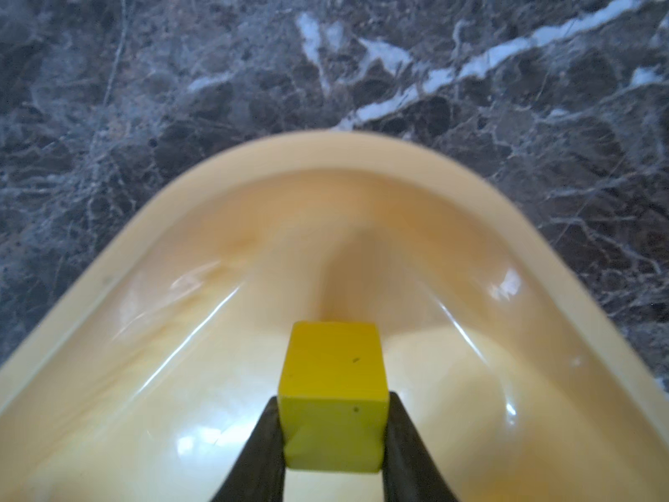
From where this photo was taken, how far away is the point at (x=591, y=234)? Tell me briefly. Maybe 11.5 cm.
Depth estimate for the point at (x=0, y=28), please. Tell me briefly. Somewhere near 10.4 cm.
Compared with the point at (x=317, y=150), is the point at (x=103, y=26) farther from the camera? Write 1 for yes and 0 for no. 1
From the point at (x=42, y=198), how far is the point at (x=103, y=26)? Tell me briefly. Around 6.8 cm, point to point.
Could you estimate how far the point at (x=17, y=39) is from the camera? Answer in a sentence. The point at (x=17, y=39) sits about 10.4 cm away.
